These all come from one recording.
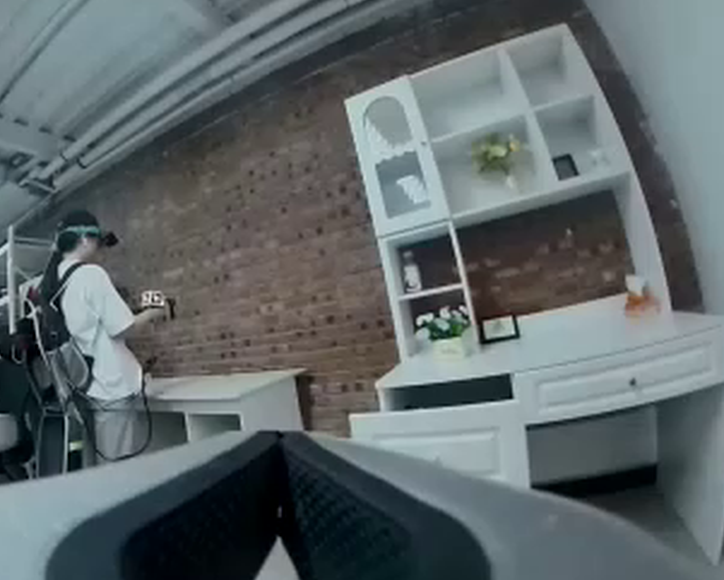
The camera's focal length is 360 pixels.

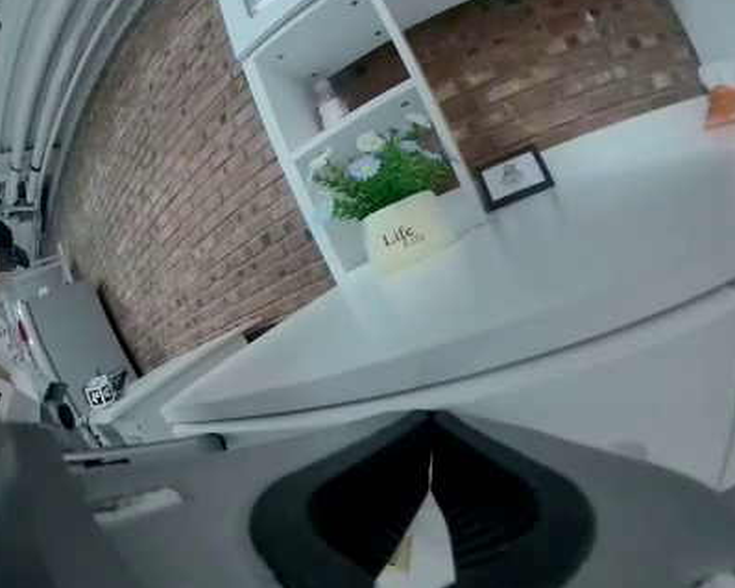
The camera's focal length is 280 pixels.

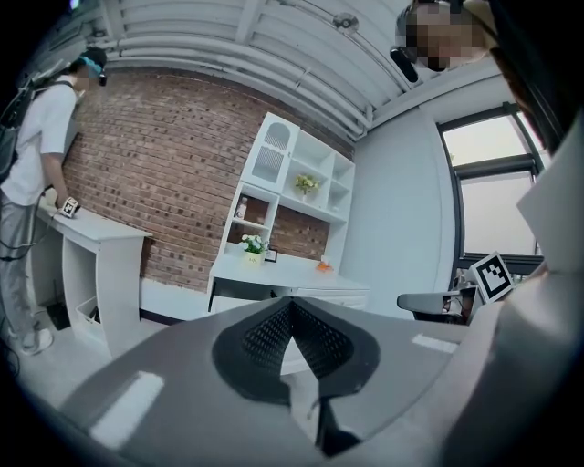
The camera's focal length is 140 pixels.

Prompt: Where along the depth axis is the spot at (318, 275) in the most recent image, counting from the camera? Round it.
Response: The camera sees the spot at (318, 275) in the most recent image at a depth of 1.0 m.

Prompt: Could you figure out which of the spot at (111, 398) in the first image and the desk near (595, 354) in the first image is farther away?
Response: Of the spot at (111, 398) in the first image and the desk near (595, 354) in the first image, the one farther from the camera is the spot at (111, 398) in the first image.

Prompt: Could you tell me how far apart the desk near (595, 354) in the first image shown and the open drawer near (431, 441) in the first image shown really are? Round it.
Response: As the crow flies, the desk near (595, 354) in the first image shown to the open drawer near (431, 441) in the first image shown is 0.5 m.

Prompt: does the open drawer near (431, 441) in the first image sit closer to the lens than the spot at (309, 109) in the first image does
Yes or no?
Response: Yes.

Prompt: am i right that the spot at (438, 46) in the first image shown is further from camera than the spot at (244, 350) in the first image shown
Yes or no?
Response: No.

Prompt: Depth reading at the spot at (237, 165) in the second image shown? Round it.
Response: Measured from the camera, the spot at (237, 165) in the second image shown is 0.9 m away.

